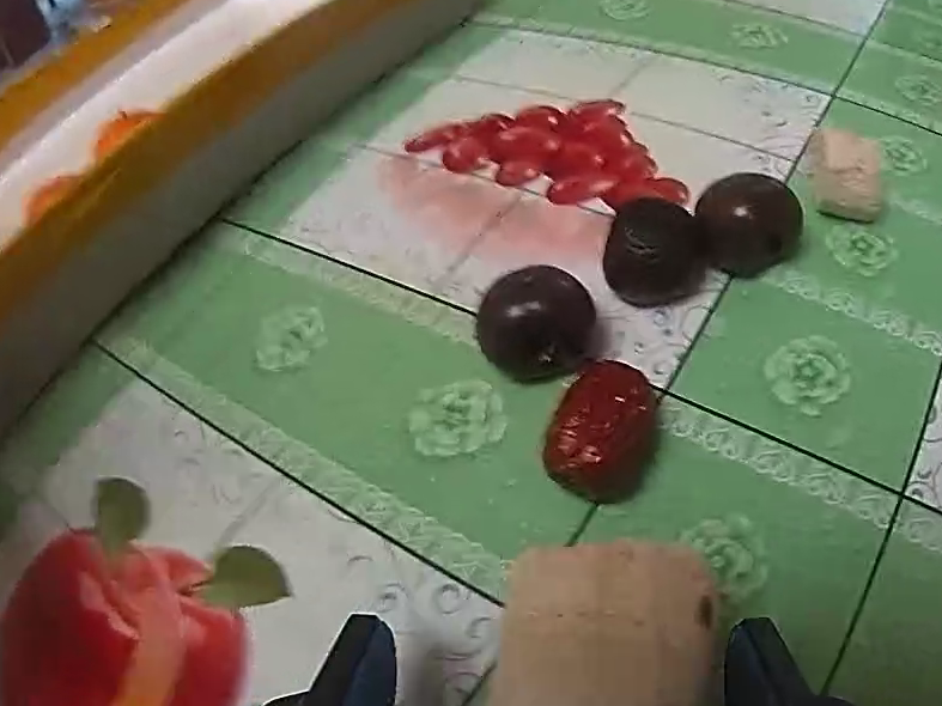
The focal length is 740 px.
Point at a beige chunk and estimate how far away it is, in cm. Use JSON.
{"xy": [607, 644], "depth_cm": 10.6}
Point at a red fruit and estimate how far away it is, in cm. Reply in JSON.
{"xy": [601, 438], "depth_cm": 14.2}
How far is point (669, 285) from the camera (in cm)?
17.0
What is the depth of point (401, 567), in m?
0.147
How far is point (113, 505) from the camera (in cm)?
16.3
